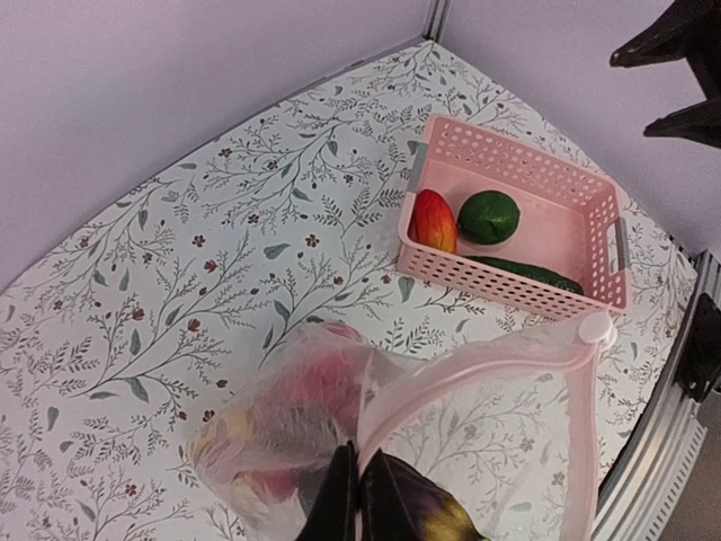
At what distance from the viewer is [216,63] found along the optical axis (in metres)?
0.445

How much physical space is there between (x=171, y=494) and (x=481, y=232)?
0.458 m

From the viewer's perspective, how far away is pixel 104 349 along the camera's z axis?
1.233 ft

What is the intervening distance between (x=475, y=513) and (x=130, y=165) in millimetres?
605

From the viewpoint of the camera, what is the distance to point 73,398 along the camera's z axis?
13.59 inches

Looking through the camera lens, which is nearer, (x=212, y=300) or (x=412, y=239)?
(x=212, y=300)

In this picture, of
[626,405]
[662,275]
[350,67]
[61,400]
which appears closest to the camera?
[61,400]

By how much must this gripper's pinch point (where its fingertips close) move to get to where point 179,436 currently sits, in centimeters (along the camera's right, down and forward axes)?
(-18.7, 12.8, 25.4)

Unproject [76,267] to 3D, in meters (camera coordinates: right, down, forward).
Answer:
(-0.371, 0.003, 0.414)

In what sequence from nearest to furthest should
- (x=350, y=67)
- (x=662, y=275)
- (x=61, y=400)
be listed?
(x=61, y=400) < (x=662, y=275) < (x=350, y=67)

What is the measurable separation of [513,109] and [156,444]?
2.433 ft

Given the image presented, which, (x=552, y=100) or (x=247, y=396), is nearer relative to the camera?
(x=247, y=396)

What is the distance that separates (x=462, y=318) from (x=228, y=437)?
0.287 metres

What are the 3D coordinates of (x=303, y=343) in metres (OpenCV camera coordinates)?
(-0.055, 0.080, 0.389)

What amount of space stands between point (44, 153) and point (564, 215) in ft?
2.306

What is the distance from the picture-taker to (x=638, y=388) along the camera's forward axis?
41.1cm

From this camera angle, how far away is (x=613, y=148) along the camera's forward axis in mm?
589

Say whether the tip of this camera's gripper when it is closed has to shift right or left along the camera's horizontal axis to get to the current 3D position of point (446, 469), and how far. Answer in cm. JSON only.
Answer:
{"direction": "right", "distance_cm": 9.3}

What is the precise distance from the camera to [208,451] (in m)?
0.322

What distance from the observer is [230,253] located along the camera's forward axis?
44.5 cm

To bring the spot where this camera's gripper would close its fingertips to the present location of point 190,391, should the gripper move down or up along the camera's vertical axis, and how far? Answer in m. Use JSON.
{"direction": "down", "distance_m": 0.083}

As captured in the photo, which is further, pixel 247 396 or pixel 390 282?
pixel 390 282

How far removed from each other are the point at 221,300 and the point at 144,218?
167 mm

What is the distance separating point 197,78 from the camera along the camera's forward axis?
0.440 metres

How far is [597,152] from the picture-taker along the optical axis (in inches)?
24.48

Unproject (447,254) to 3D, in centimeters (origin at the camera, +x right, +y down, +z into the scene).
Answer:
(9.4, -1.2, 39.0)

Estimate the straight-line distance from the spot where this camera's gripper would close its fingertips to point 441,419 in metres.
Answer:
0.320
